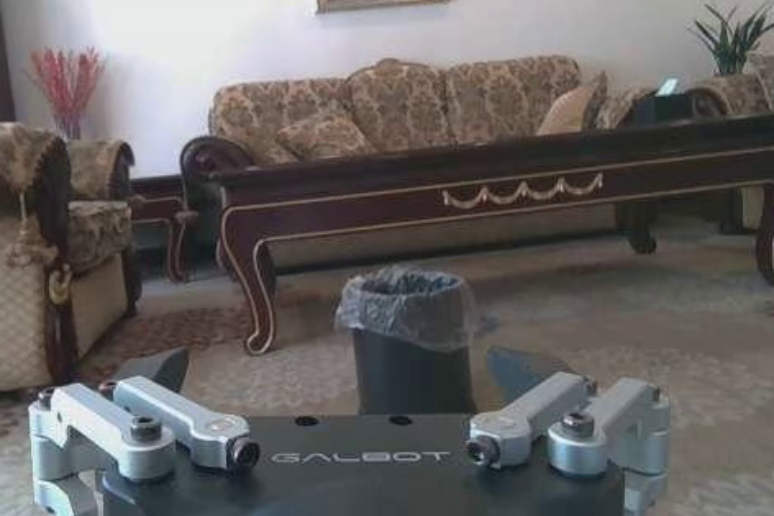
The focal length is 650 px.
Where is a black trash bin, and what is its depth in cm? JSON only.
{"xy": [410, 318], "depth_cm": 119.0}
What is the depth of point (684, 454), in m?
0.99
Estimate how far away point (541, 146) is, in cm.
180.8
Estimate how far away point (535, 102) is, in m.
3.63
